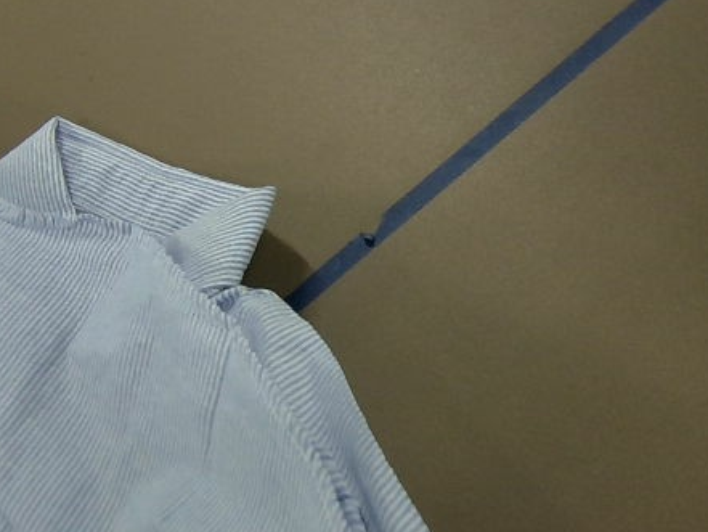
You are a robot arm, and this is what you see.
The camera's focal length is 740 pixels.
the depth at point (456, 508) (inches)?

Roughly 10.4 inches.

Tell me the distance from the viewpoint to point (138, 49). Report lengths in inches.

Roughly 15.8 inches.

Between point (702, 487) and point (443, 0), which is further from where the shot was taken?

Point (443, 0).

If I'm looking through this camera, how far away is point (692, 259) (inches)?

Roughly 10.6 inches.

